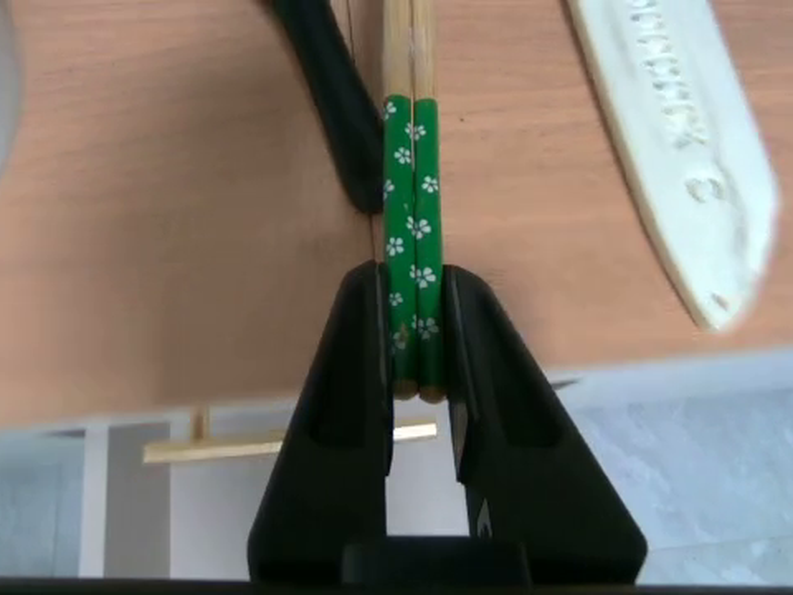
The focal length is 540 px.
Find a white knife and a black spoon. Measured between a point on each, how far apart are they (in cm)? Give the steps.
White knife: at (673, 149), depth: about 19.9 cm
Black spoon: at (326, 99), depth: about 19.7 cm
Difference across the image: about 12.9 cm
Depth difference = 19.9 - 19.7 = 0.2 cm
Straight-line distance = sqrt(difference across the image^2 + depth difference^2) = sqrt(12.9^2 + 0.2^2) = 12.9 cm
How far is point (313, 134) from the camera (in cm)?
21.3
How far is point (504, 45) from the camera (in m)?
0.225
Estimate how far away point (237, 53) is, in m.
0.223
